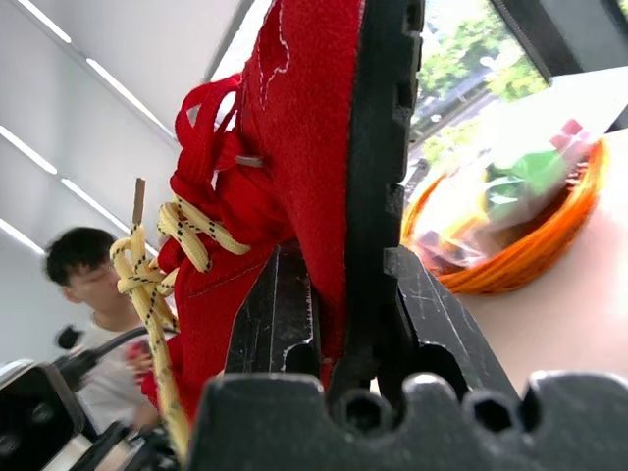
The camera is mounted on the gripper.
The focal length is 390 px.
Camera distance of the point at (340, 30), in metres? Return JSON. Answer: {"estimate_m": 0.063}
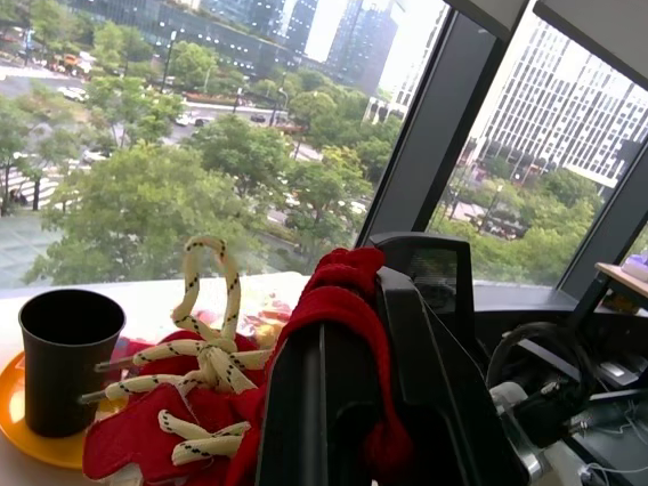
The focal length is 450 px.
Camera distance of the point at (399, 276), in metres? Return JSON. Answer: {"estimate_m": 0.088}
